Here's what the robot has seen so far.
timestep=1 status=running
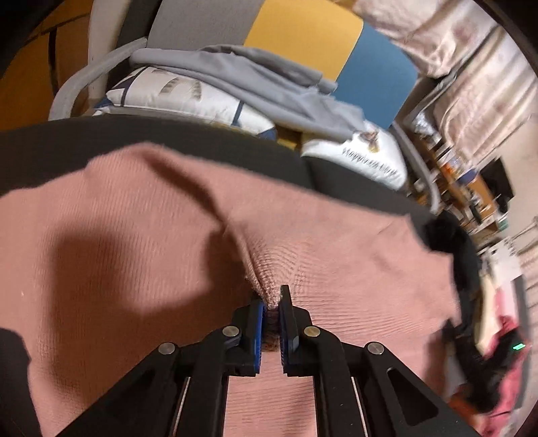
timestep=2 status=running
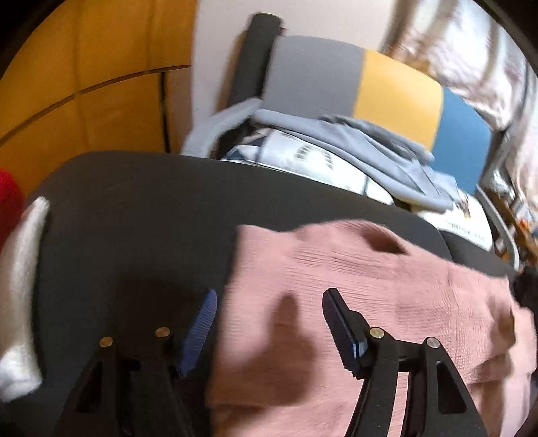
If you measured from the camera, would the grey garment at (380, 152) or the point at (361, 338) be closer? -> The point at (361, 338)
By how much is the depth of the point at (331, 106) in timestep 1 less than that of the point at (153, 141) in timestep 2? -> 0.216 m
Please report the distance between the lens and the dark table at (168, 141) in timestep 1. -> Approximately 0.207 m
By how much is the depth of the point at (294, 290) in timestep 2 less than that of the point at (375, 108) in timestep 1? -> 0.571 m
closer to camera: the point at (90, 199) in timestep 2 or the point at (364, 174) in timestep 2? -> The point at (90, 199) in timestep 2
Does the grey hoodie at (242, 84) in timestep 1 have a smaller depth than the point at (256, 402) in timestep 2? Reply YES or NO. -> NO
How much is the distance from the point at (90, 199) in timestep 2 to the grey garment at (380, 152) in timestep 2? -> Approximately 0.783 m
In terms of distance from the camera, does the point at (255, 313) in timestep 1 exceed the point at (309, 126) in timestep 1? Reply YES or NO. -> NO
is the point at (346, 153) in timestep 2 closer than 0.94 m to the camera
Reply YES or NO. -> YES
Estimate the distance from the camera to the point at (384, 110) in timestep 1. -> Approximately 0.719 m
